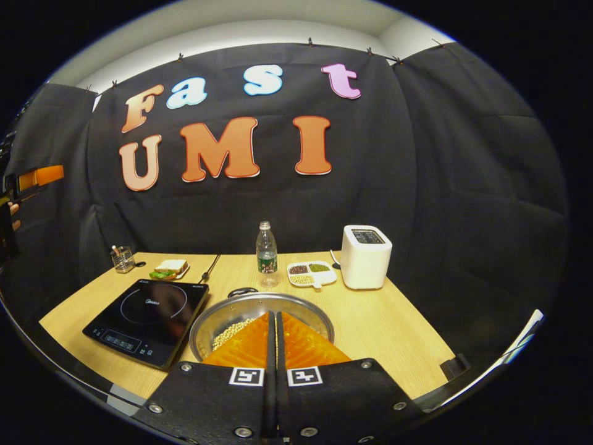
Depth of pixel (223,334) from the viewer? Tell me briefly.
Around 33.8 centimeters.
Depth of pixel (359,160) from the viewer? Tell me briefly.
Around 89.1 centimeters.
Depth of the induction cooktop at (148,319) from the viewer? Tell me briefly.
Around 29.4 centimeters.
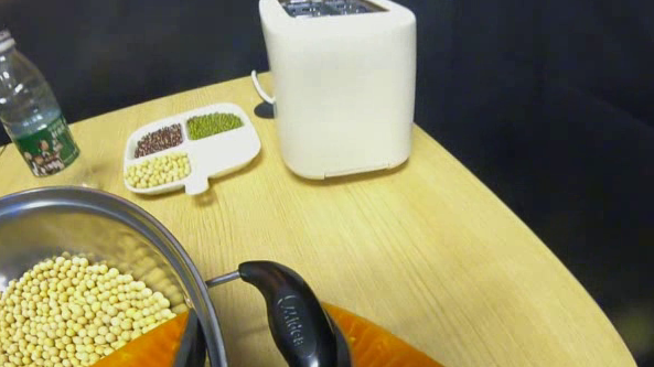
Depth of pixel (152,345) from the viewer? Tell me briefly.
Around 9.9 centimeters.
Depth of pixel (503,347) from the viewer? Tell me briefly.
Around 18.4 centimeters.
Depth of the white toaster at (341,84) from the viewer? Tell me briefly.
Around 25.8 centimeters.
